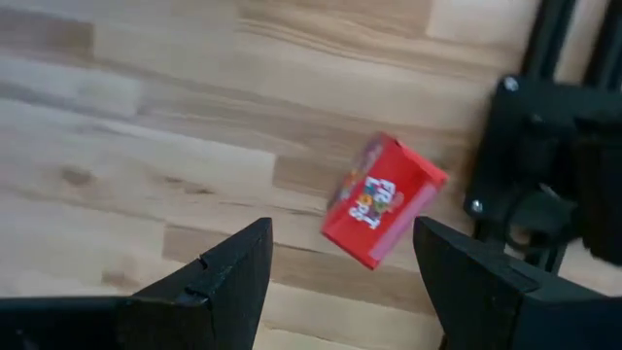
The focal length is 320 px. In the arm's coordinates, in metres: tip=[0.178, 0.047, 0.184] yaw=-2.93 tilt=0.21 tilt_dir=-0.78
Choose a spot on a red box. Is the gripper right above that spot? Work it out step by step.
Red box: pixel (392, 184)
Going straight down, the gripper lands at: (351, 179)
Offset right in the image ≈ 0.023 m
Offset up in the image ≈ 0.000 m
Image right, in the arm's axes = (cos(yaw), sin(yaw)) = (cos(-2.93), sin(-2.93)) = (-0.978, -0.210)
Image up, in the arm's axes = (-sin(yaw), cos(yaw)) = (0.210, -0.978)
Move = offset right × image right + offset up × image up = 0.023 × (-0.978, -0.210) + 0.000 × (0.210, -0.978) = (-0.022, -0.005) m
Target = tip + move = (0.178, 0.047) + (-0.022, -0.005) = (0.156, 0.042) m
Length of the move = √((-0.022)² + (-0.005)²) = 0.023 m
Lined up (within 0.02 m)? 0.023 ≥ 0.02, so no
